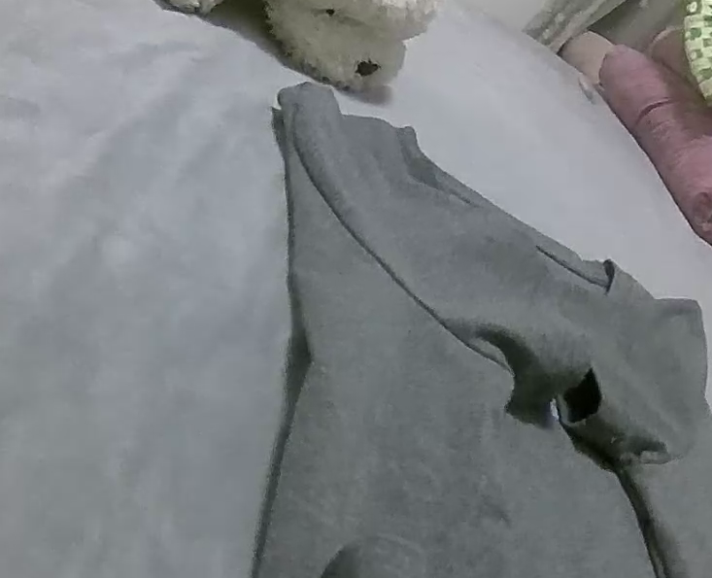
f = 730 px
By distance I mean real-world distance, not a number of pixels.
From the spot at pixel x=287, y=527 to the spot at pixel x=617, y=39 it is 94 in.
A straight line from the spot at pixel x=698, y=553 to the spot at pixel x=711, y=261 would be 25 in long.
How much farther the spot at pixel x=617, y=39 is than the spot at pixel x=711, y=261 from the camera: 54 in.
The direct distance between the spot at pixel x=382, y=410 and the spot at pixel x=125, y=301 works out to 4 in.
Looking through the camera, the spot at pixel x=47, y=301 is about 8 in away.
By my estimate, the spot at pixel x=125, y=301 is 9 in from the camera.
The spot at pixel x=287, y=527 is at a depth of 7 in.
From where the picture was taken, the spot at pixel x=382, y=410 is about 9 in away.
